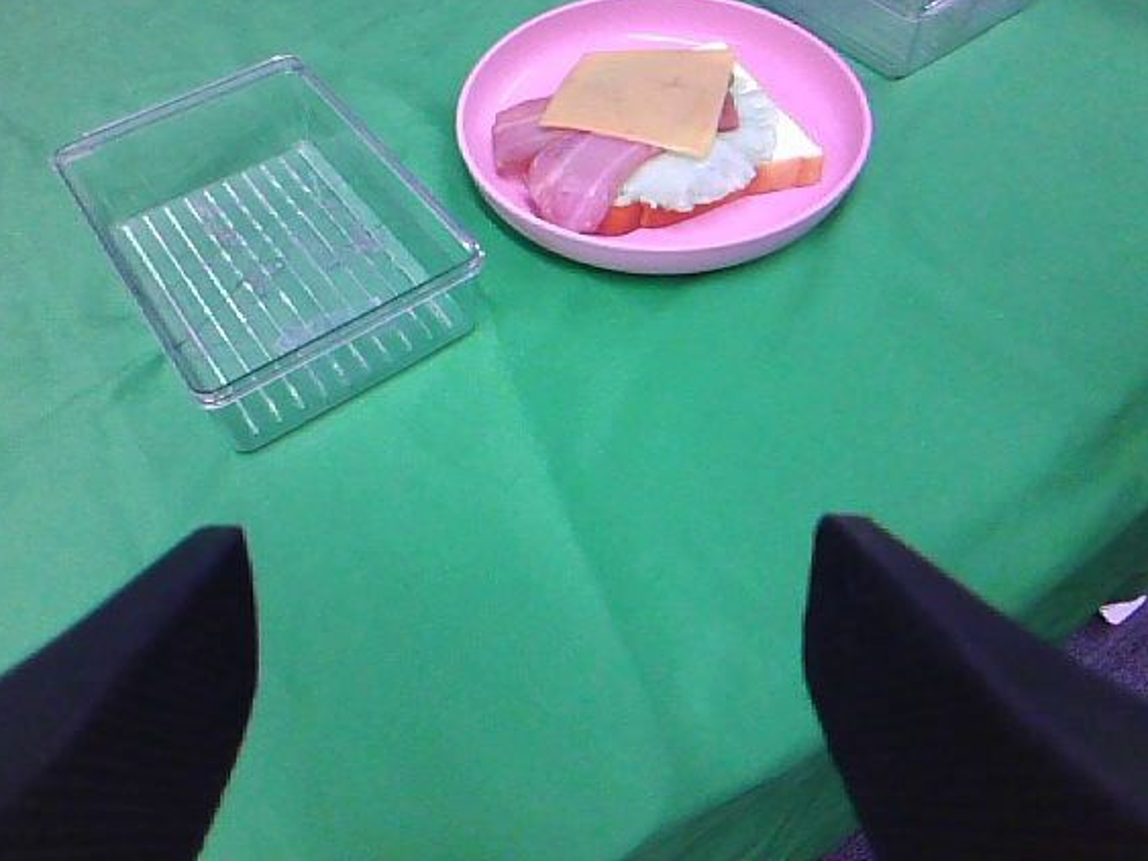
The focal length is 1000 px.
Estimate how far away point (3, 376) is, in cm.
46.1
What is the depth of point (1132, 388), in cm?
43.4
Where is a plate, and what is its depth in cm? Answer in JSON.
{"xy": [527, 64], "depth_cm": 56.9}
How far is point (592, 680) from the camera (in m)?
0.36
